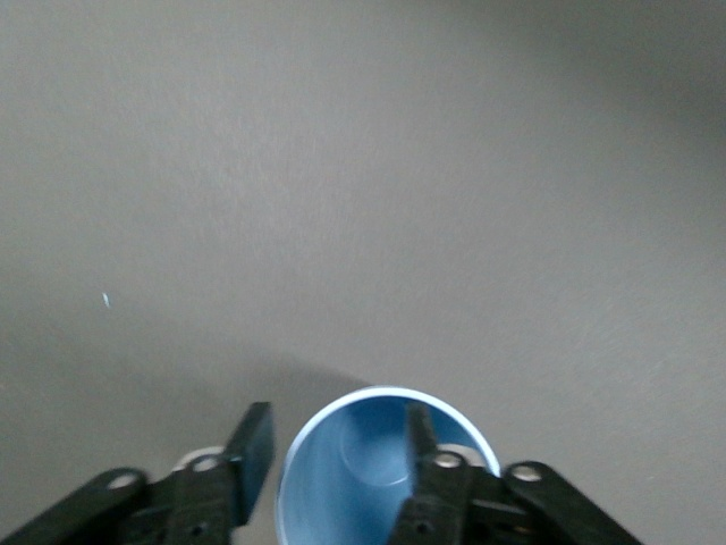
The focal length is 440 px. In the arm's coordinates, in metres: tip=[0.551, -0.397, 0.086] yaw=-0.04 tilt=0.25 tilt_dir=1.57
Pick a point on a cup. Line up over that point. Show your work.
Cup: at (346, 476)
Going straight down, the gripper lands at: (349, 414)
Error right in the image ≈ -0.002 m
Error up in the image ≈ -0.029 m
Image right, in the arm's axes = (cos(yaw), sin(yaw)) = (cos(-0.04), sin(-0.04)) = (0.999, -0.040)
Image up, in the arm's axes = (-sin(yaw), cos(yaw)) = (0.040, 0.999)
Move = error right × image right + error up × image up = -0.002 × (0.999, -0.040) + (-0.029) × (0.040, 0.999) = (-0.003, -0.029) m
Target = tip + move = (0.551, -0.397) + (-0.003, -0.029) = (0.548, -0.426) m
Length of the move = √((-0.003)² + (-0.029)²) = 0.029 m
Lined up before the move (within 0.02 m)? 0.029 ≥ 0.02, so no
